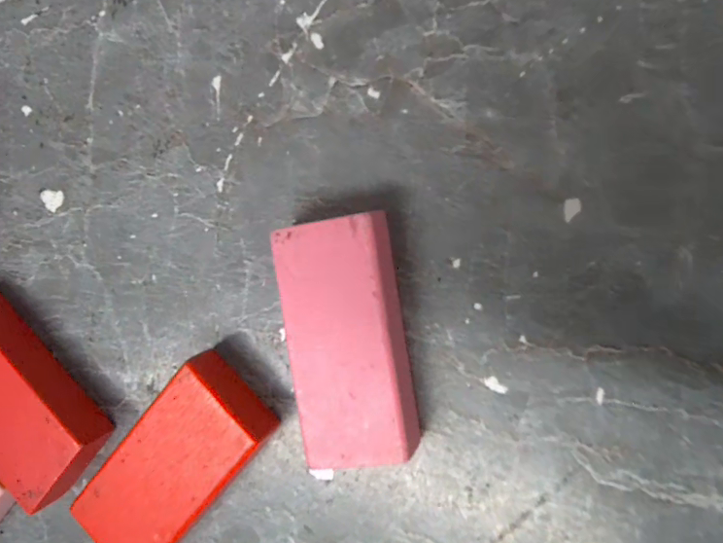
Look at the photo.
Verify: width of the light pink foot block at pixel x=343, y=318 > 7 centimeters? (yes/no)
no
